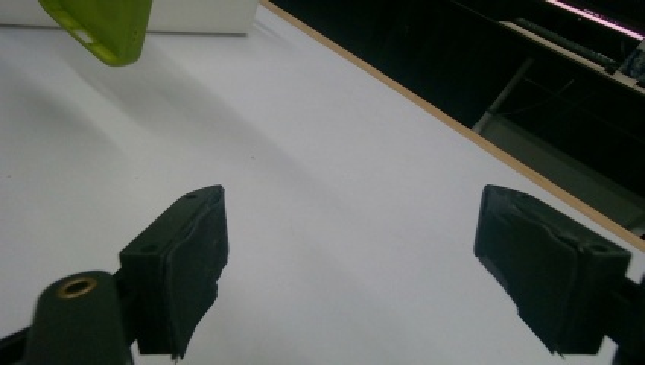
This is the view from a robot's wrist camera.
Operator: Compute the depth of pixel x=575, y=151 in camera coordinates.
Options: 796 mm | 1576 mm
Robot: 1576 mm
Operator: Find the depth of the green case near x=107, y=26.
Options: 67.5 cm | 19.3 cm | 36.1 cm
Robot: 19.3 cm
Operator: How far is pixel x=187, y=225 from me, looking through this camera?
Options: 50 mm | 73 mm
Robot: 73 mm
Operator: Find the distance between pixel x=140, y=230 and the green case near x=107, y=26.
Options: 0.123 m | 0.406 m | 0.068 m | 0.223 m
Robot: 0.123 m
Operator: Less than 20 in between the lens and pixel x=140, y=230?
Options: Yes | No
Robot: Yes
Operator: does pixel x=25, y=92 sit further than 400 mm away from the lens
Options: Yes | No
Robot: No
